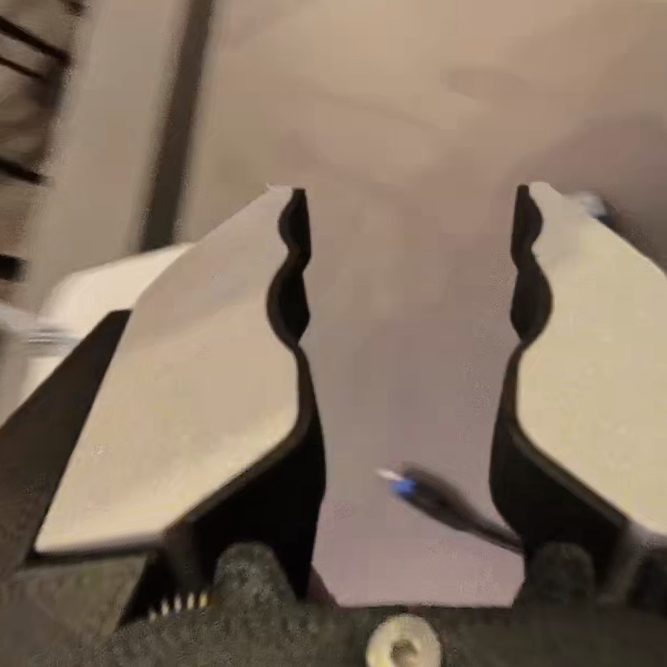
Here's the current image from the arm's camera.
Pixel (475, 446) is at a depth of two hundred five millimetres.
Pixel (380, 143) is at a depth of two hundred sixty millimetres.
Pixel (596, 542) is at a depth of sixty-five millimetres.
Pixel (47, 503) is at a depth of seventy-three millimetres.
